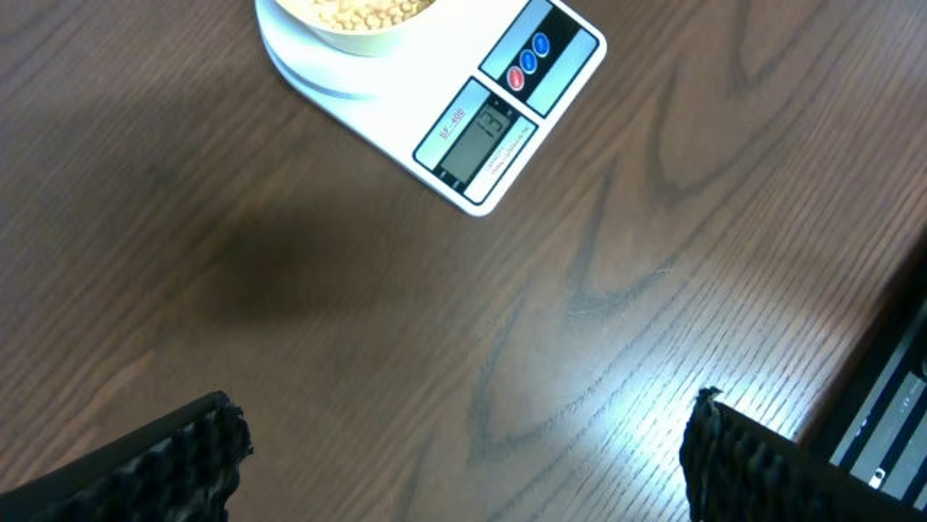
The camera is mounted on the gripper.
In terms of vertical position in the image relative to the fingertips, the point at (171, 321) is further up.
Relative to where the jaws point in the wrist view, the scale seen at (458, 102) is 0.03 m up.
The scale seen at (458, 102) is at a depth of 0.30 m.
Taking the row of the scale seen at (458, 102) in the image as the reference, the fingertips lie below it.
